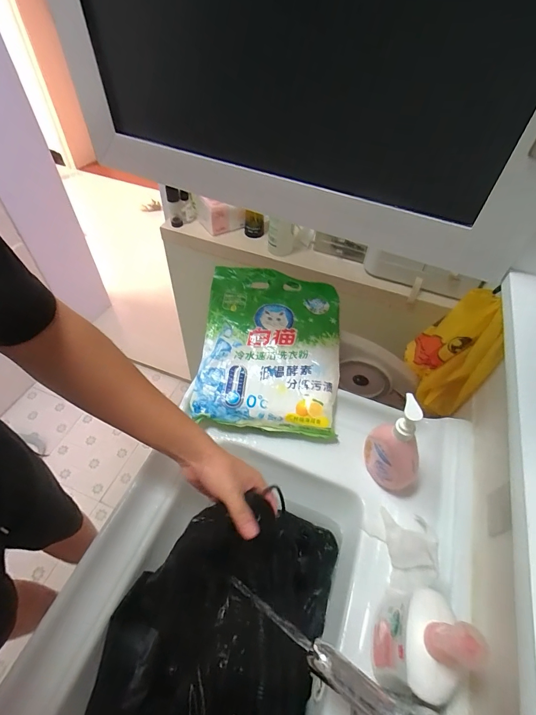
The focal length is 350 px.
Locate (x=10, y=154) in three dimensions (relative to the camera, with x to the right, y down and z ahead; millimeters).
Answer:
(-927, -732, 1250)

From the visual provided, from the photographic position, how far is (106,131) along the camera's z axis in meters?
0.46

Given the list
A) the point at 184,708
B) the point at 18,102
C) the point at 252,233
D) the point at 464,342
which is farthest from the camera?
the point at 18,102

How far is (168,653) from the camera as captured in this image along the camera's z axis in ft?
1.38

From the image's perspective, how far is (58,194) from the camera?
1.38m

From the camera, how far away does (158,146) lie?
43.2 cm

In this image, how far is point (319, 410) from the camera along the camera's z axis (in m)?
0.60

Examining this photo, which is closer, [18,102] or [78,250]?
[18,102]

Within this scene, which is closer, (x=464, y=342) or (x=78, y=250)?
(x=464, y=342)

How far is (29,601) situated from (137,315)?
1.38m

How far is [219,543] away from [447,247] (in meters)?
0.44

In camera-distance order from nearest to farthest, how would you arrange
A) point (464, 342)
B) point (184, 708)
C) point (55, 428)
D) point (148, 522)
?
point (184, 708)
point (148, 522)
point (464, 342)
point (55, 428)

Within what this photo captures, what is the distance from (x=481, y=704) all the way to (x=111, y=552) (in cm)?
46.4

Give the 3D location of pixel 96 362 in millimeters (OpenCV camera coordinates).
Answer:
(-206, 6, 416)

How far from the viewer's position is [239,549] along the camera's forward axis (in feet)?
1.42

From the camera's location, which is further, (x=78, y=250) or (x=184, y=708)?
(x=78, y=250)

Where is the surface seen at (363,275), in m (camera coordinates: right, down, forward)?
(0.231, -0.199, 0.842)

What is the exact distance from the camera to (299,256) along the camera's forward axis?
2.850 ft

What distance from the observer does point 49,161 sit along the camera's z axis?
4.271 feet

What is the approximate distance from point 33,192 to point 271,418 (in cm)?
139.8

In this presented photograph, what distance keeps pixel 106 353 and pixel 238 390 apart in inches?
9.58

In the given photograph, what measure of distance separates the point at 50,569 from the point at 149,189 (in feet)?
7.01

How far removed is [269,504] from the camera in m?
0.46
